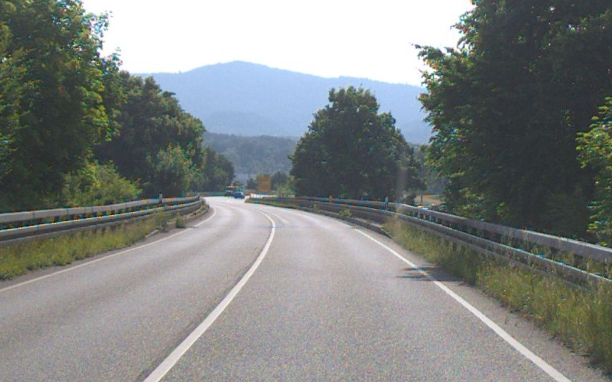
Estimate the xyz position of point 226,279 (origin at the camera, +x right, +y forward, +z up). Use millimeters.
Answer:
(-1421, 22642, -1514)

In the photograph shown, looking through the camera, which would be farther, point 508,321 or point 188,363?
point 508,321

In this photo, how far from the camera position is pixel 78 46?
36420mm

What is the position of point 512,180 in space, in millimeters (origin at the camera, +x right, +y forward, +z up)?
(4750, 28605, 222)

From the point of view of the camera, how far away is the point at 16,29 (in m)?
34.2

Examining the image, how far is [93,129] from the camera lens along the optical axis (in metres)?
36.0

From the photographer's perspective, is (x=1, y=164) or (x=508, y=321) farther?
(x=1, y=164)

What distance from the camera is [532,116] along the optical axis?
2787 centimetres

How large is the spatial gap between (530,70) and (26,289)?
14783mm

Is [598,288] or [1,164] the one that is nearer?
[598,288]

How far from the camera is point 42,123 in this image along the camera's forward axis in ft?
115

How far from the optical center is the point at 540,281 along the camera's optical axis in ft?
54.2

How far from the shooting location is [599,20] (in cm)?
2666

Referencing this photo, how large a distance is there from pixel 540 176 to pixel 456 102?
264 centimetres

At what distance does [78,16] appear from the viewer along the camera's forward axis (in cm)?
3608

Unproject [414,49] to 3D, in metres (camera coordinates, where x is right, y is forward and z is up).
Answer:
(2.62, 30.09, 3.26)

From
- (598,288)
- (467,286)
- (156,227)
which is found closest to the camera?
(598,288)

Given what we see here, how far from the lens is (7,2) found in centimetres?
3406

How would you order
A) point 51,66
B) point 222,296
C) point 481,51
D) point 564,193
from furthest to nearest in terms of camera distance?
point 51,66
point 481,51
point 564,193
point 222,296

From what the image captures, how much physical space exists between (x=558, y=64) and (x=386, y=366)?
16577mm

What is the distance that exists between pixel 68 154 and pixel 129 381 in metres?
25.9

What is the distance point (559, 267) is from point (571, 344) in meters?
2.78

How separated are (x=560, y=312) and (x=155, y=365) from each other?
17.8 feet
